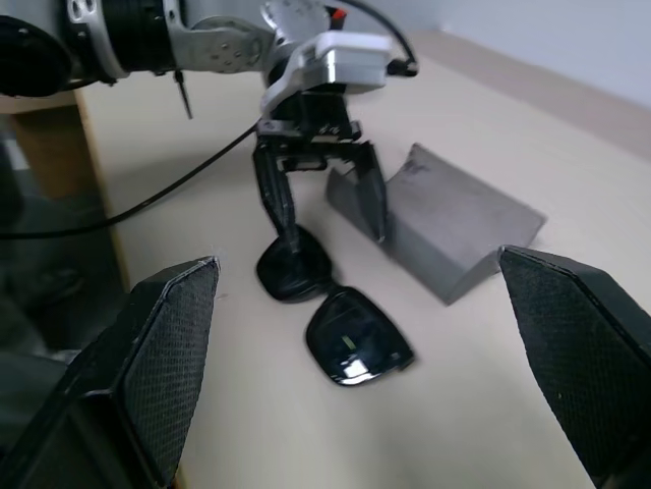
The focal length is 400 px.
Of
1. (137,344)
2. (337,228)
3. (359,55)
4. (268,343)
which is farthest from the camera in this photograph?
(337,228)

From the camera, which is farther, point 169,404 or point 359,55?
point 359,55

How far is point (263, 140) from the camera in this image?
0.262m

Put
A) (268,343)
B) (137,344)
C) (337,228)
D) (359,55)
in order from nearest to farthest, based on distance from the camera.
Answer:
1. (137,344)
2. (359,55)
3. (268,343)
4. (337,228)

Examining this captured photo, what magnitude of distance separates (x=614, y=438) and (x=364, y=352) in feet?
0.592

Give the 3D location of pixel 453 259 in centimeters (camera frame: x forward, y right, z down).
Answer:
(29.4, 9.6, 1.1)

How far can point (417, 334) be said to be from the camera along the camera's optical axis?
0.271m

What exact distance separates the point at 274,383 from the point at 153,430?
182 mm

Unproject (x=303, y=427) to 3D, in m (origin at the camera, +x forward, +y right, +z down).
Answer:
(0.217, -0.010, 0.099)

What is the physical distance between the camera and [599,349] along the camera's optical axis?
0.217 feet

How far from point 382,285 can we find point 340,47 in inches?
6.80

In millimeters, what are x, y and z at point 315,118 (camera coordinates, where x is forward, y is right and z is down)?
(251, -4, -78)

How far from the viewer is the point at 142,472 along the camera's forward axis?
0.061 m

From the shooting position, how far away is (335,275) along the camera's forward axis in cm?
30.9

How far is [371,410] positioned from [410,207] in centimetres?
17.7

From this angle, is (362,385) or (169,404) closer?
(169,404)

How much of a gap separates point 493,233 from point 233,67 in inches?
9.20

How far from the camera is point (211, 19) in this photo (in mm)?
250

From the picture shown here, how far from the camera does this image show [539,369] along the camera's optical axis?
84 millimetres

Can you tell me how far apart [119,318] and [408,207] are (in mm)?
299

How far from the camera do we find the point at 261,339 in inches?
10.29

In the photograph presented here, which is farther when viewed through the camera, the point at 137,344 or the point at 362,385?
the point at 362,385

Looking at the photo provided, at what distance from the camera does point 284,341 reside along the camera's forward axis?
10.30 inches
